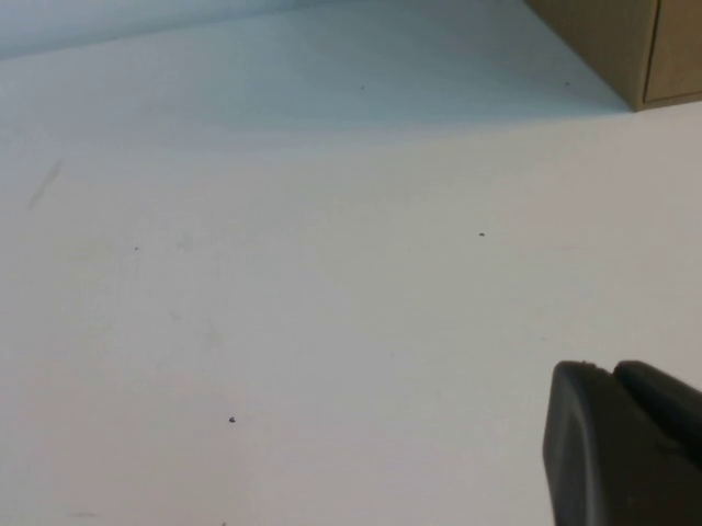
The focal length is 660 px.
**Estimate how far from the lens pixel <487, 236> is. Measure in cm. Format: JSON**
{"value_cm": 35.4}

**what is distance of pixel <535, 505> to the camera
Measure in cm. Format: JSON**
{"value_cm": 23.6}

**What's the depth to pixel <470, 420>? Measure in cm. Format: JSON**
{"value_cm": 26.6}

